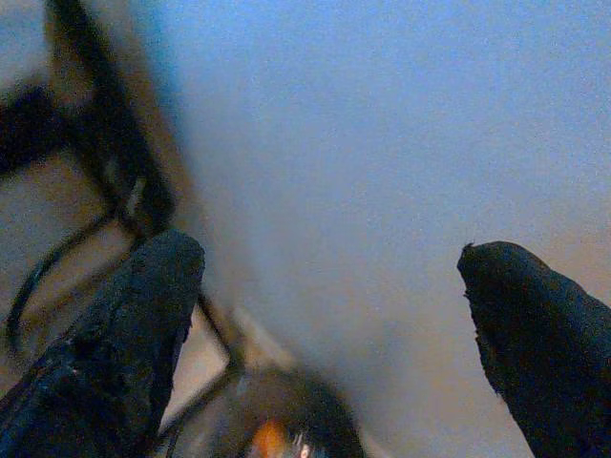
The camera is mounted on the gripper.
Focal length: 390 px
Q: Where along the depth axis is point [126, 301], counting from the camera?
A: 68 millimetres
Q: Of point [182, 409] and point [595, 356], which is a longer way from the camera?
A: point [182, 409]
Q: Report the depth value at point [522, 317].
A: 76 millimetres
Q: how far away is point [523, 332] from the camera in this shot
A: 77 millimetres
